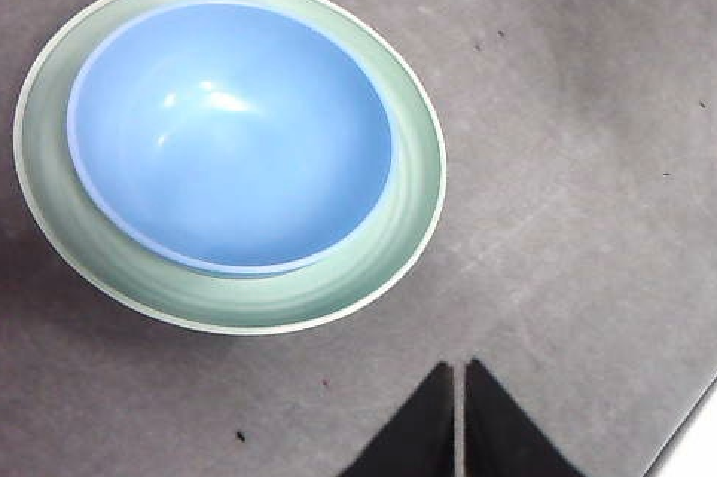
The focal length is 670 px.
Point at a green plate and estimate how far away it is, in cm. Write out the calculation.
Location: (325, 291)
Opposite edges: (15, 153), (444, 153)
Apparent size = 444 − 15 = 429 px
Actual size ≈ 19.7 cm
Depth = focal length × actual size ÷ apparent size = 670 × 19.7 ÷ 429 = 30.8 cm
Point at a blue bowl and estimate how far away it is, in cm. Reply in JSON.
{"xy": [229, 135], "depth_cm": 34.6}
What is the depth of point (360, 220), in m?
0.325
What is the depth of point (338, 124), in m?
0.355
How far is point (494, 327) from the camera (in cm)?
36.9
